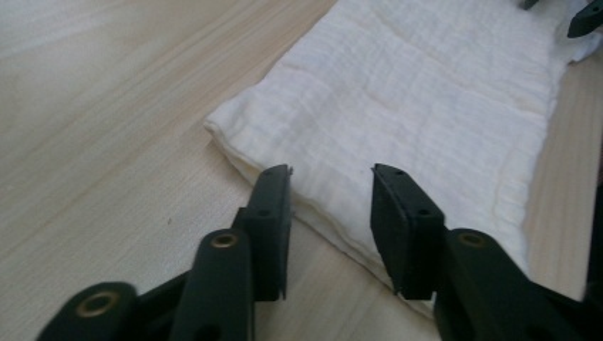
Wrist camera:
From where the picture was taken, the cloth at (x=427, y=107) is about 171mm away.
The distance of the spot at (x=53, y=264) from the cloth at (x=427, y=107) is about 181mm.
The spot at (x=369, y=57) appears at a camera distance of 179mm.
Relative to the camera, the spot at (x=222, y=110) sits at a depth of 138mm.
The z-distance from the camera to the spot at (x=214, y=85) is 151mm.
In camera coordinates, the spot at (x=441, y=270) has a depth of 71mm.
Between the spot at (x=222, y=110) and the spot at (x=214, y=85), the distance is 21mm.
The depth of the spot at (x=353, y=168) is 129mm.
